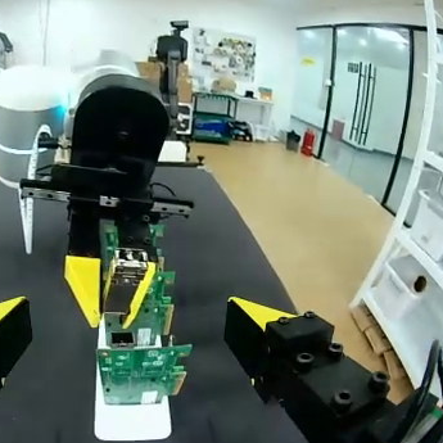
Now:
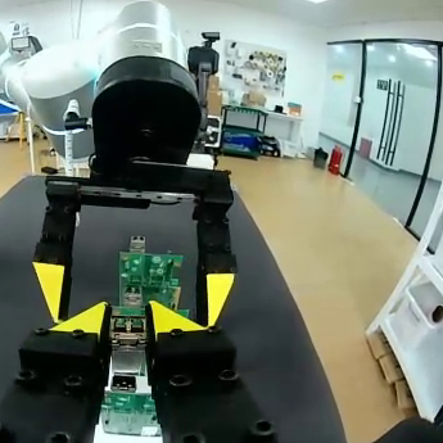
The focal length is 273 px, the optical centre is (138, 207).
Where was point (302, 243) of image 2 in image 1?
[279, 224]
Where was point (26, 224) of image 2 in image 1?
[3, 220]
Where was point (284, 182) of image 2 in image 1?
[257, 166]
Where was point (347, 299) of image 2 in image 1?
[327, 276]
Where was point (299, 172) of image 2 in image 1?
[272, 155]
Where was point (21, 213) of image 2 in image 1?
out of view
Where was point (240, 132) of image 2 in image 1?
[211, 118]
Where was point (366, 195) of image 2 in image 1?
[341, 175]
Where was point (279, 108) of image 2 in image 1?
[249, 93]
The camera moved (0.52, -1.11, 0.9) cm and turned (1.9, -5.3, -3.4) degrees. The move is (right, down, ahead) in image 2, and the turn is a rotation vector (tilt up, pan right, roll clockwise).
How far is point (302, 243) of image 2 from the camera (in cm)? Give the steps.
Same point in image 1: (279, 224)
Lens distortion: too large to triangulate
Depth by eye ≈ 185.4 cm
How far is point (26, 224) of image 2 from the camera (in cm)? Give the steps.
Same point in image 1: (3, 220)
Lens distortion: too large to triangulate
Depth by eye ≈ 59.2 cm
